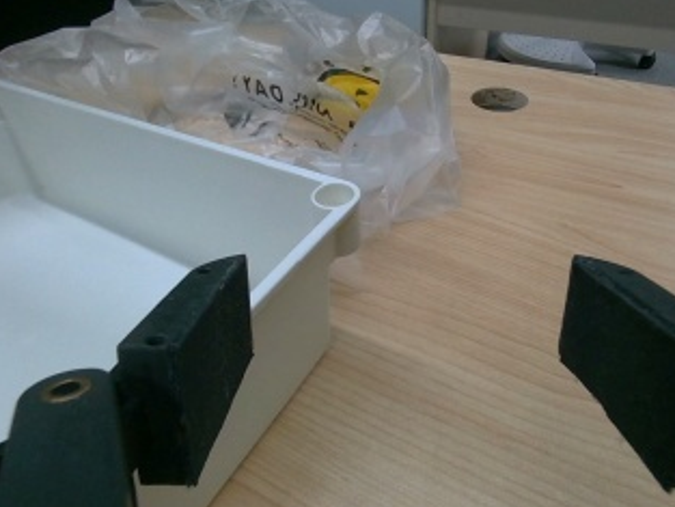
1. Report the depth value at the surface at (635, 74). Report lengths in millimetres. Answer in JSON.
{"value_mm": 1736}
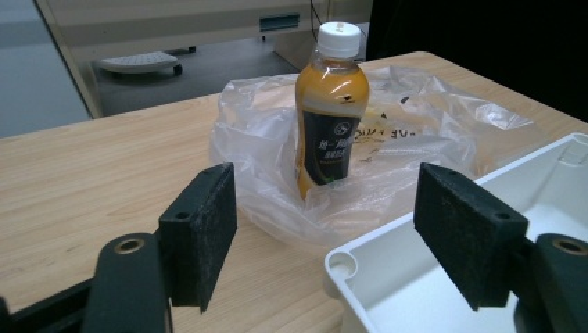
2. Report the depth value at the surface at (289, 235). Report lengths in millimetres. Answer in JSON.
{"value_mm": 195}
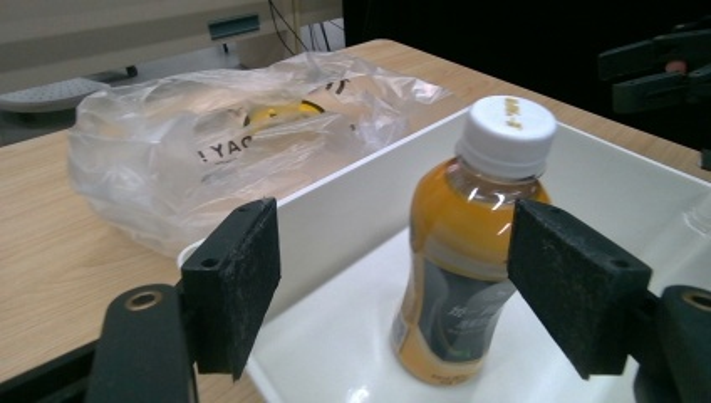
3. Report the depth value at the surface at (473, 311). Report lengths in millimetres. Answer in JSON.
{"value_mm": 168}
